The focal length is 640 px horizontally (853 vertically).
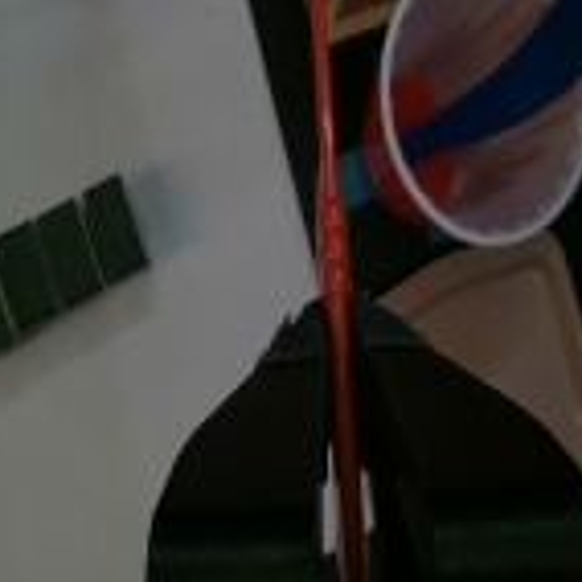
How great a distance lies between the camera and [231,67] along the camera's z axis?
33.1cm

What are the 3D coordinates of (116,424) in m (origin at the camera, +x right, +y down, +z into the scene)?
(-0.085, 0.049, 0.319)

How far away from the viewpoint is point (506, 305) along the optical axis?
13.63 inches

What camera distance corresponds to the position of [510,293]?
13.65 inches

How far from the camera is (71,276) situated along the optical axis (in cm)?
29.7

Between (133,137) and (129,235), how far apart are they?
0.05 metres

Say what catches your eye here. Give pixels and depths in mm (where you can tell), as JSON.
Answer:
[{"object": "sushi roll", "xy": [47, 276], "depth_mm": 296}, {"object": "red knife", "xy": [325, 84]}]

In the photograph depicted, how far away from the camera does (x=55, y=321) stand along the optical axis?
0.32m

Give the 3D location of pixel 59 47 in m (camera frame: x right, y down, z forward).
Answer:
(-0.116, -0.092, 0.320)

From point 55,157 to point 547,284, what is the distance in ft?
0.87

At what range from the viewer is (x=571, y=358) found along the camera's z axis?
0.35 m

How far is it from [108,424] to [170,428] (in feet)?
0.10

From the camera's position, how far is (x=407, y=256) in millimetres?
341

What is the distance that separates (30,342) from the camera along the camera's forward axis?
315mm

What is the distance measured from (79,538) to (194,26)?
200 mm
